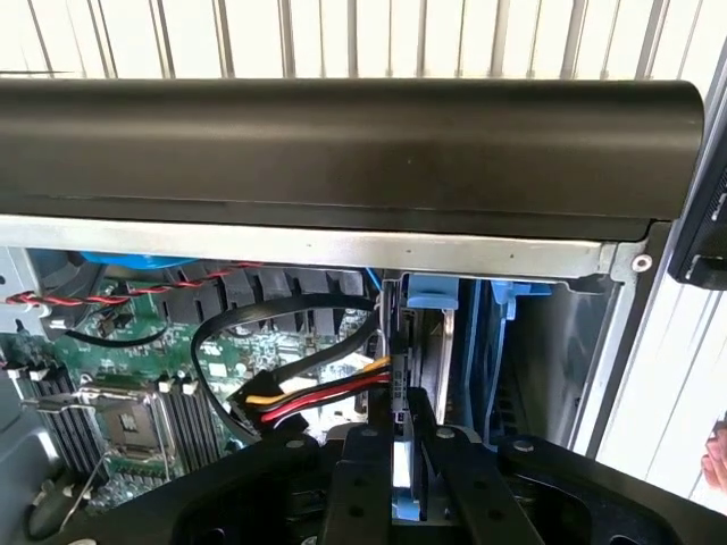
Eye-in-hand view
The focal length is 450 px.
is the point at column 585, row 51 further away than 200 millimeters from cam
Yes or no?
yes
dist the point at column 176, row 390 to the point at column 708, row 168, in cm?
around 39.4 centimeters
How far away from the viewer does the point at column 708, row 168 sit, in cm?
around 26.0 centimeters
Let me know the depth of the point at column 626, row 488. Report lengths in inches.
around 3.3 inches
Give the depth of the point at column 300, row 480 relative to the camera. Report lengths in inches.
around 3.9 inches
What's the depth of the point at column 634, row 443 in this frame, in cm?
around 36.2 centimeters
